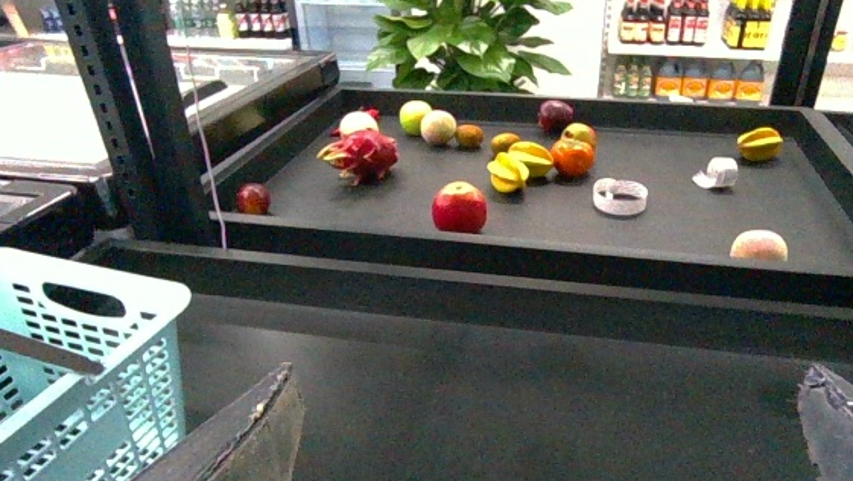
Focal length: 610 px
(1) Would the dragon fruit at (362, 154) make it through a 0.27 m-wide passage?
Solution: Yes.
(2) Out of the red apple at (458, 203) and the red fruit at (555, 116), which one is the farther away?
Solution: The red fruit.
